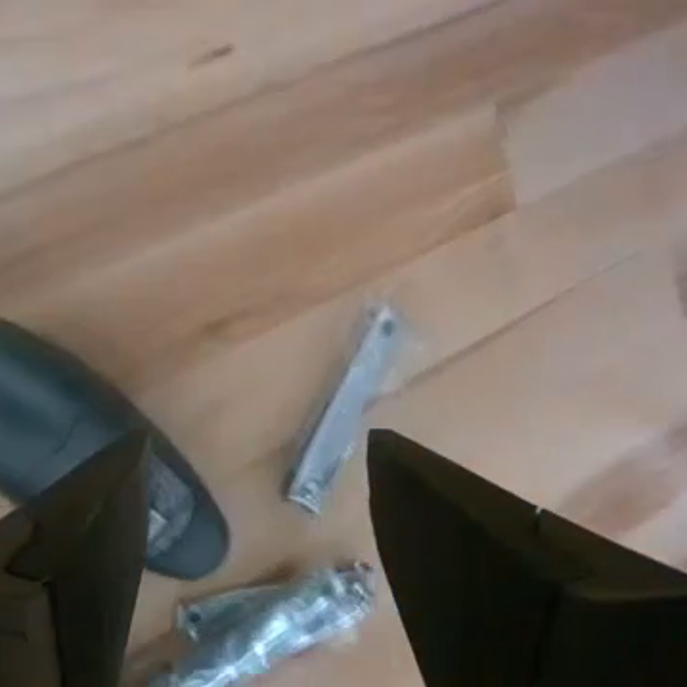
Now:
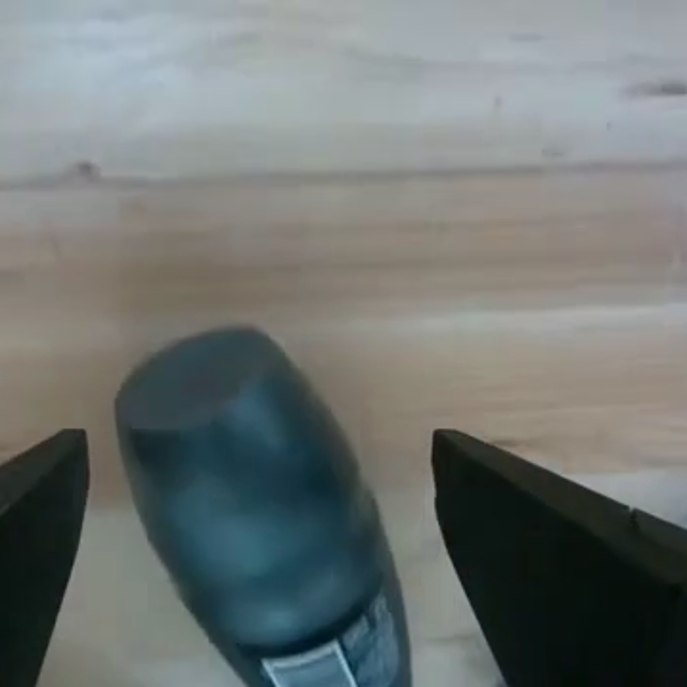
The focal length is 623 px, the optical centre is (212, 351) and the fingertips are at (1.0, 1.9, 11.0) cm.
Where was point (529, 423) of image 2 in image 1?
[230, 303]
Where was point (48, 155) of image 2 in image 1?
out of view
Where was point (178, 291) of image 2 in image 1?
out of view
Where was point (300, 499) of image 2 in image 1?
[50, 411]
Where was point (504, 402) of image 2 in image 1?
[204, 295]
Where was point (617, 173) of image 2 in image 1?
[208, 118]
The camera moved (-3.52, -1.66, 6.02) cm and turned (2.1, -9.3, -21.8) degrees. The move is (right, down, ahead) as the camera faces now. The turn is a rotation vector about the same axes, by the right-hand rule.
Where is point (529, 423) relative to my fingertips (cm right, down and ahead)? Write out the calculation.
Match in image 1: (230, 303)
Lens distortion: small
With the camera's turn undone = (230, 303) rotated by (-2.1, 9.3, 21.8) degrees = (343, 354)
Shift in x = 343 − 529 = -186 px
Pixels from centre = 343 − 212 = 131 px
Depth = (focal length × move right − pixels from centre × move ahead) ÷ shift = (623 × (-3.52) − 131 × 6.02) ÷ (-186) = (-2192.96 − 788.62) ÷ (-186) = -2981.58 ÷ (-186) = 16.0 cm
Right of the camera = (x − centre x) × depth ÷ focal length = (529 − 212) × 16.0 ÷ 623 = 8.1 cm
Down from the camera = (y − centre y) × depth ÷ focal length = (423 − 351) × 16.0 ÷ 623 = 1.8 cm
From the fingertips = (right, down, depth) − fingertips = (8.1, 1.8, 16.0) − (1.0, 1.9, 11.0) = (7.1, -0.1, 5.0) cm
Would the fingertips close on that exact spot? no
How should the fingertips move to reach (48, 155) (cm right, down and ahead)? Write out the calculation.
Match in image 1: out of view, so can't triangulate
Depth ≈ 13.2 cm
Right of the camera = (x − centre x) × depth ÷ focal length = (48 − 212) × 13.2 ÷ 623 = -3.5 cm
Down from the camera = (y − centre y) × depth ÷ focal length = (155 − 351) × 13.2 ÷ 623 = -4.2 cm
From the fingertips = (right, down, depth) − fingertips = (-3.5, -4.2, 13.2) − (1.0, 1.9, 11.0) = (-4.5, -6.1, 2.2) cm
Would the fingertips close on that exact spot? no
